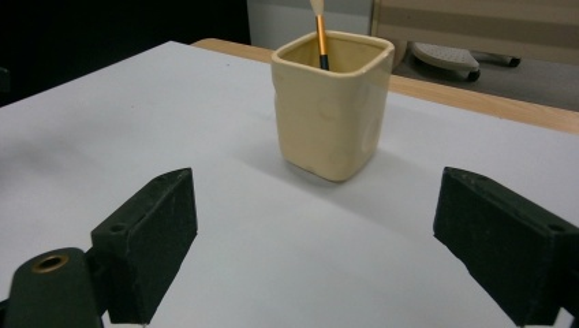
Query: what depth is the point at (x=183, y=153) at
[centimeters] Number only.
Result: 32.2
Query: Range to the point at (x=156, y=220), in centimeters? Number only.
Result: 7.3
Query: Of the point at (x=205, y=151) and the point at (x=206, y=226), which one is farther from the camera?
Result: point at (x=205, y=151)
